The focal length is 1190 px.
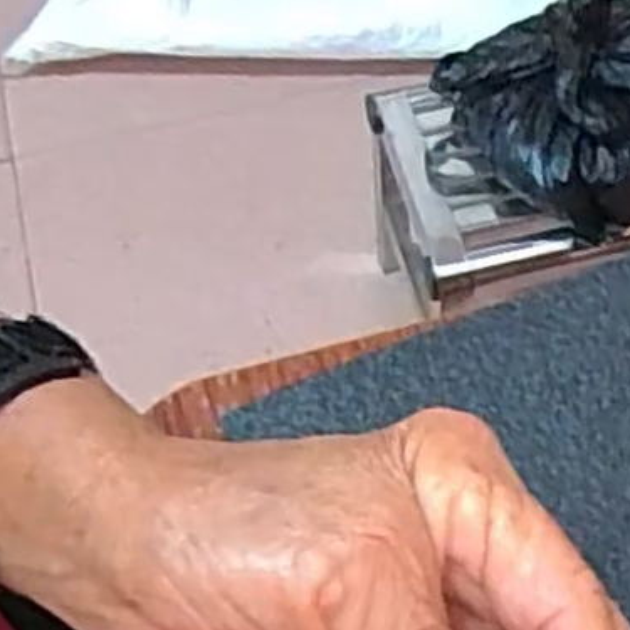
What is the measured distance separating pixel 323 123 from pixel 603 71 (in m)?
0.421

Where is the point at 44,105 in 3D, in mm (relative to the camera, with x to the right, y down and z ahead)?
(-261, -205, 1203)

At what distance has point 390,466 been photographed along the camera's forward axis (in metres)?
0.245

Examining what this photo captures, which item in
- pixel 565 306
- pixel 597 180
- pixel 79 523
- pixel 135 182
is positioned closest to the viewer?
pixel 79 523

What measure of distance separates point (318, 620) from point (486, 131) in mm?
644

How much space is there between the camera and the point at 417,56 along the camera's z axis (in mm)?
1135

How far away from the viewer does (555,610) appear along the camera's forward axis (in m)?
0.228

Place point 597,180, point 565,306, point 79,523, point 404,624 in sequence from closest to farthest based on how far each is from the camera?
point 404,624 → point 79,523 → point 565,306 → point 597,180

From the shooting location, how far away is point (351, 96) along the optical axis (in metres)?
1.158

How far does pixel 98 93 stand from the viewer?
119.2cm

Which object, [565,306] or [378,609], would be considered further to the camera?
[565,306]

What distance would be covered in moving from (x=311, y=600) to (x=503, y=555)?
0.039 m

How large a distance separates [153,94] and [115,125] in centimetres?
4.8

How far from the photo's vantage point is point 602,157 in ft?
2.506

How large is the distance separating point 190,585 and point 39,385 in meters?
0.072

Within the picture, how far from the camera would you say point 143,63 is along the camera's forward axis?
1.178m

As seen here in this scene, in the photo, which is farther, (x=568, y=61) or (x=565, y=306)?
(x=568, y=61)

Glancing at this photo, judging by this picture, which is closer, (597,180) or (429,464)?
(429,464)

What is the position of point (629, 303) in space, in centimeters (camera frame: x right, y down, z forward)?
(10.1, -0.4, 37.6)

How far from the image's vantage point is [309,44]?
1154 mm

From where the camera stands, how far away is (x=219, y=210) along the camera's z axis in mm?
1192

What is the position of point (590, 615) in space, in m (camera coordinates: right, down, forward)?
(0.053, 0.058, 0.227)

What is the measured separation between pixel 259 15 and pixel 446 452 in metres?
0.981
